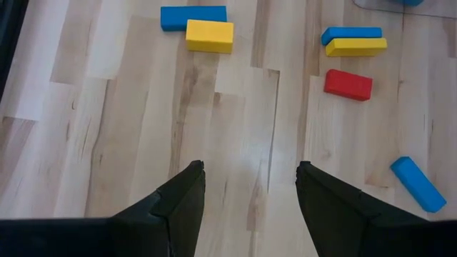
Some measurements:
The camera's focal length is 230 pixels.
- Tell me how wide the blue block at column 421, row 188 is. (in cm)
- around 2.7cm
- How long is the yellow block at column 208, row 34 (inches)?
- around 2.4in
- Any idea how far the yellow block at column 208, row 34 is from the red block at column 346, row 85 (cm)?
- around 19.8cm
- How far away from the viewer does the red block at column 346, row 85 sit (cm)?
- around 31.6cm
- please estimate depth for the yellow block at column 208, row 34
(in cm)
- around 29.7cm
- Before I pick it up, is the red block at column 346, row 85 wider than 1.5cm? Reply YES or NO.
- YES
